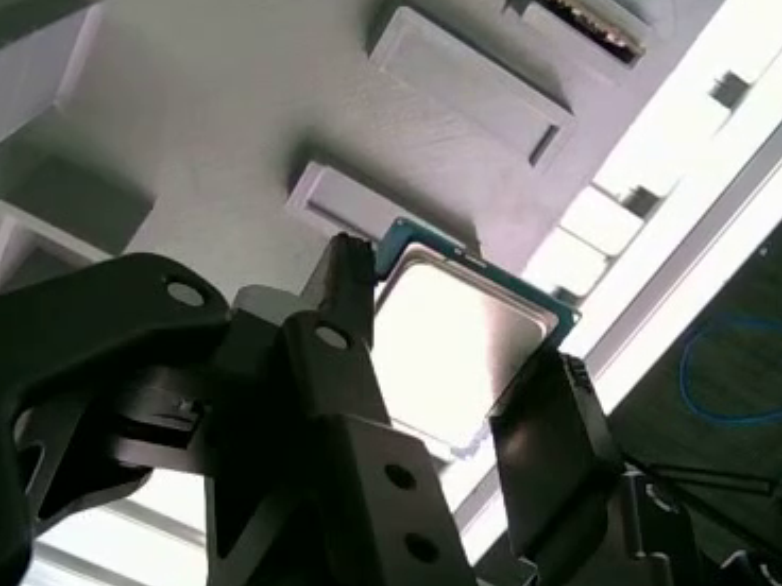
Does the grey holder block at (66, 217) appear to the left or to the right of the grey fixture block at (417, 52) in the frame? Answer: Left
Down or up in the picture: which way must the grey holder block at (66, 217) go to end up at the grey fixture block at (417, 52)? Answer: Up
